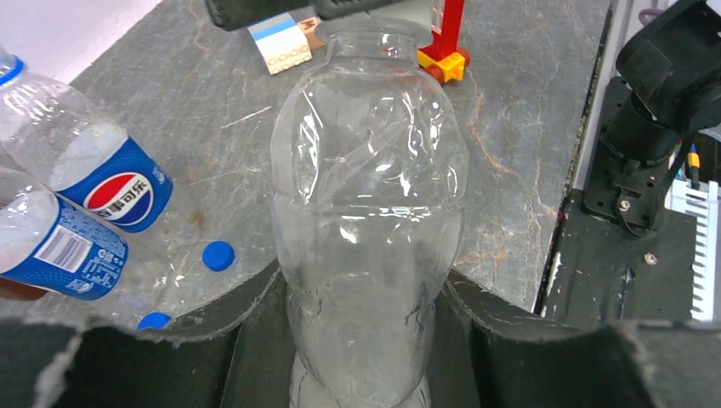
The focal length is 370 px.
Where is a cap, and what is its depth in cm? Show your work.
Pixel: (218, 254)
Edges: (207, 245), (229, 266)
Size in pixels = √((229 − 207)² + (266 − 245)²) = 30 px
True size ≈ 3.2 cm
Depth = focal length × true size / size in pixels = 370 × 3.2 / 30 = 39.5 cm
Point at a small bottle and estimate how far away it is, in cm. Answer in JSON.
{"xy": [66, 257], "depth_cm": 26.4}
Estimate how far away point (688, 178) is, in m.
0.375
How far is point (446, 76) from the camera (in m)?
0.455
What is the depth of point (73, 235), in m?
0.267
